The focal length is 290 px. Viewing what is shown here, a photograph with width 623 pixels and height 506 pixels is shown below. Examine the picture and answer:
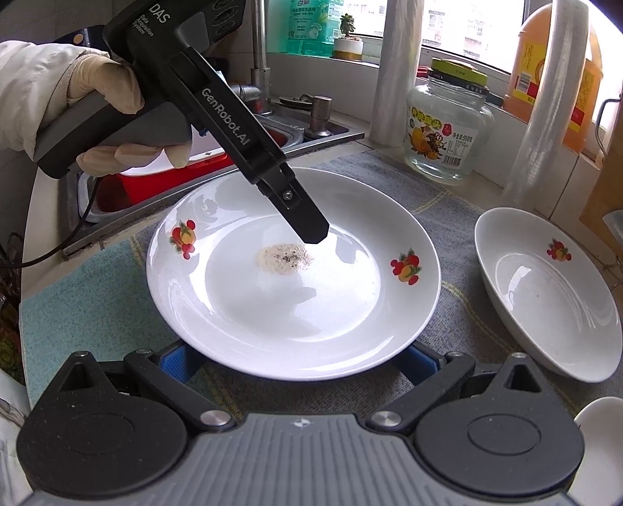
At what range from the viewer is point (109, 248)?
7.94 inches

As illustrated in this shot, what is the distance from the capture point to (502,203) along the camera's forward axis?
0.945 ft

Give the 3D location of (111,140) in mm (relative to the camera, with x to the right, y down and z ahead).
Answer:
(-122, -81, 144)

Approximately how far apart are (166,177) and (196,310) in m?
0.208

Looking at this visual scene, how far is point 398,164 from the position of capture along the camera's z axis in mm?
326

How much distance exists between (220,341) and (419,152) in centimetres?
31.3

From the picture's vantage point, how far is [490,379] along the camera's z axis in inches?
2.99

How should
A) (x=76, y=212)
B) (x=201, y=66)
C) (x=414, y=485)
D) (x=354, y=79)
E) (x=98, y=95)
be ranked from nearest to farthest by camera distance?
(x=414, y=485), (x=201, y=66), (x=98, y=95), (x=76, y=212), (x=354, y=79)

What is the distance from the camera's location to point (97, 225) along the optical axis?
0.720 feet

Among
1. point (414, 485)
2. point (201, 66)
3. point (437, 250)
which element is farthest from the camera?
point (437, 250)

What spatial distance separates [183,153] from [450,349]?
209 mm

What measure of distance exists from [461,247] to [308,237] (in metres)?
0.149

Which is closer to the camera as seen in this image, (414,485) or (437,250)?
(414,485)

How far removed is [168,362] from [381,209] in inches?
6.80

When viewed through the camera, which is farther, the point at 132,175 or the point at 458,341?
the point at 132,175

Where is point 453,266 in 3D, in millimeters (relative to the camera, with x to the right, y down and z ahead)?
(119, 0, 206)

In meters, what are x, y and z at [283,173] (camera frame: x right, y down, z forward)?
(-0.008, -0.044, 0.132)

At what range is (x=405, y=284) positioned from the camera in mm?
160

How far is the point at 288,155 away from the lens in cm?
32.7

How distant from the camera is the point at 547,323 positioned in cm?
16.5

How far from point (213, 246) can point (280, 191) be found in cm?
7.1

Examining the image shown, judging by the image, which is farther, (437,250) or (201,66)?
(437,250)

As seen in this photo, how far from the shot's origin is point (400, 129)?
36.7cm
